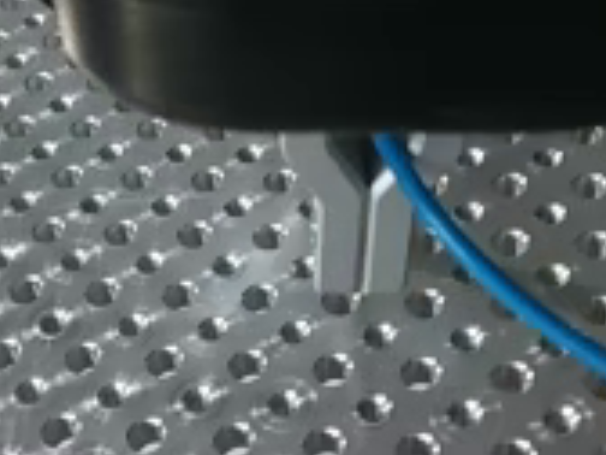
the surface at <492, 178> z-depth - 29 centimetres.
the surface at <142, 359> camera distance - 26 centimetres.
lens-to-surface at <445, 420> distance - 24 centimetres.
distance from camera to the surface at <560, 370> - 25 centimetres.
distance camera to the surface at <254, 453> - 24 centimetres.
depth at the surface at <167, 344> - 26 centimetres.
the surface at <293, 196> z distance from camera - 29 centimetres.
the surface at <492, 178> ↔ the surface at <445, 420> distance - 7 centimetres.
